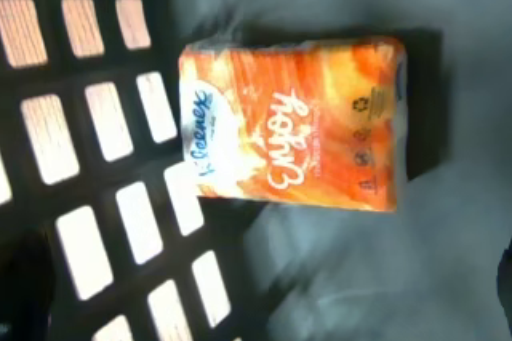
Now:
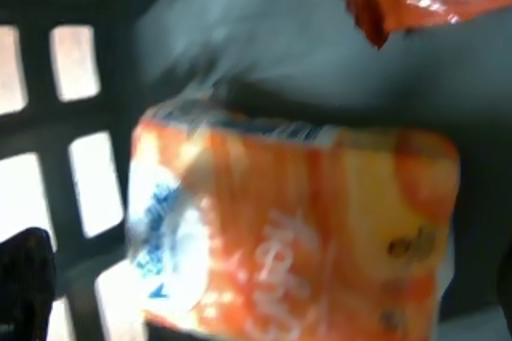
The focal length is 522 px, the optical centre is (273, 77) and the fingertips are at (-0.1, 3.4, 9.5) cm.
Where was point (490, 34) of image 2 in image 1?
out of view
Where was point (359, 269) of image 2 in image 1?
[337, 124]
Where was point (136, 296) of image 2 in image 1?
[192, 178]
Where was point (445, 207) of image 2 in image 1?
[388, 72]
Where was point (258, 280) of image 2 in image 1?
[271, 143]
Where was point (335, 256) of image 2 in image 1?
[320, 117]
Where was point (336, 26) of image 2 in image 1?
out of view
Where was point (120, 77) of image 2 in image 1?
[164, 34]
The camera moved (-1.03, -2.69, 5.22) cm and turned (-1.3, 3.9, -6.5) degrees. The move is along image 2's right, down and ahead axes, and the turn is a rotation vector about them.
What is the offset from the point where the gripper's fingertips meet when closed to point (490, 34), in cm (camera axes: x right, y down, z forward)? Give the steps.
Same point in image 1: out of view, so can't triangulate
Depth by eye ≈ 11.9 cm
Right of the camera = (x - centre x) * depth / focal length = (490 - 273) * 11.9 / 522 = 4.9 cm
Down from the camera = (y - centre y) * depth / focal length = (34 - 77) * 11.9 / 522 = -1.0 cm
Offset = (right, down, depth) - fingertips = (4.9, -1.0, 11.9) - (-0.1, 3.4, 9.5) = (5.0, -4.4, 2.4) cm
If I closed now, would that point be between the fingertips? no
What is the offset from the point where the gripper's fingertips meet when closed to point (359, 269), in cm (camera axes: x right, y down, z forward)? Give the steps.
Same point in image 1: (337, 124)
Lens distortion: small
Corrected for the turn = (337, 124) rotated by (1.3, -3.9, 6.5) degrees = (296, 117)
Parallax in y = 117 - 269 = -152 px
Pixels from centre = 117 - 77 = 40 px
Depth = (focal length * move down - pixels from centre * move ahead) / parallax = (522 * (-2.69) - 40 * 5.22) / (-152) = (-1404.18 - 208.8) / (-152) = -1612.98 / (-152) = 10.6 cm
Right of the camera = (x - centre x) * depth / focal length = (359 - 273) * 10.6 / 522 = 1.7 cm
Down from the camera = (y - centre y) * depth / focal length = (269 - 77) * 10.6 / 522 = 3.9 cm
Offset = (right, down, depth) - fingertips = (1.7, 3.9, 10.6) - (-0.1, 3.4, 9.5) = (1.8, 0.5, 1.1) cm
If I closed now, would that point be between the fingertips? maybe
